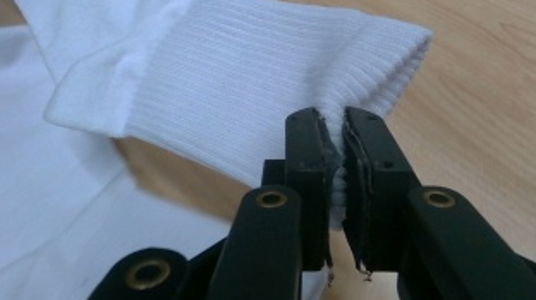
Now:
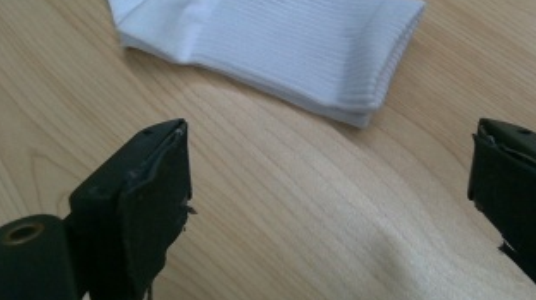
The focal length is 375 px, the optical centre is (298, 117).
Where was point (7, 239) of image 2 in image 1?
on the gripper
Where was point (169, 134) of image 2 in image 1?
on the gripper
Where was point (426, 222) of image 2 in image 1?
out of view
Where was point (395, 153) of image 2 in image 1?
out of view
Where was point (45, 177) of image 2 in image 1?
out of view
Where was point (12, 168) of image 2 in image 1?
out of view
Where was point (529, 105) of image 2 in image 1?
out of view
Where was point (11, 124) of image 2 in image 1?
out of view
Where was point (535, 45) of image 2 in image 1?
out of view
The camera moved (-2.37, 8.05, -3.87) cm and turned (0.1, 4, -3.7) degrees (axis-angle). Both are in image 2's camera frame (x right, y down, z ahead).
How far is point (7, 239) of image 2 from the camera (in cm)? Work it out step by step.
Match in image 1: it moves with the camera, so can't triangulate
Depth by eye ~ 6.1 cm
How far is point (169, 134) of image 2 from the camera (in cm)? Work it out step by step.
Match in image 1: it moves with the camera, so can't triangulate
Depth by eye ~ 8.7 cm
